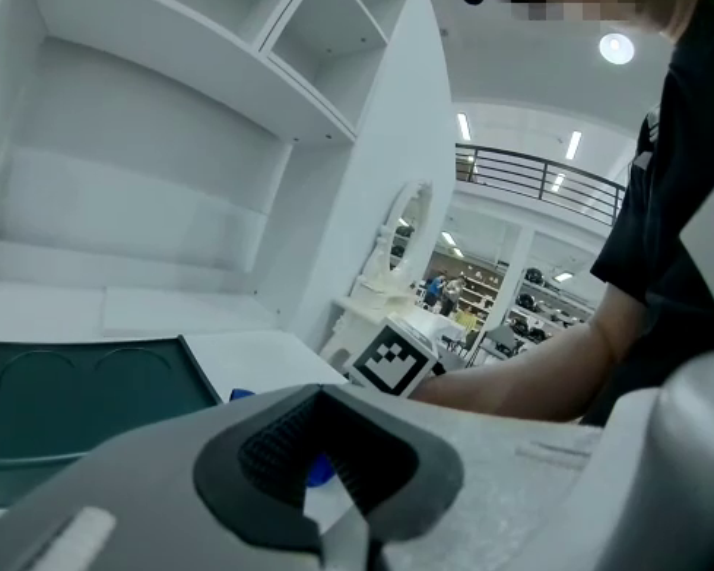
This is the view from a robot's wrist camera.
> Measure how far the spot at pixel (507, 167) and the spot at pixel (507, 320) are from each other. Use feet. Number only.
9.0
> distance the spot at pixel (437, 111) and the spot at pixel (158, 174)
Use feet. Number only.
5.4
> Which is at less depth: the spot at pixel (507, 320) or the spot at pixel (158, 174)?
spot at pixel (158, 174)
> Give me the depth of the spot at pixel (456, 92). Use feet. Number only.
11.1
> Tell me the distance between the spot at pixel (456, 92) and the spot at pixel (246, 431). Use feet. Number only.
17.9
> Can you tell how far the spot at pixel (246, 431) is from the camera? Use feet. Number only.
0.2
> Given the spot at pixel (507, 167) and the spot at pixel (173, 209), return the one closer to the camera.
spot at pixel (173, 209)
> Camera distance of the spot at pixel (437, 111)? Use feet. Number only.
4.1
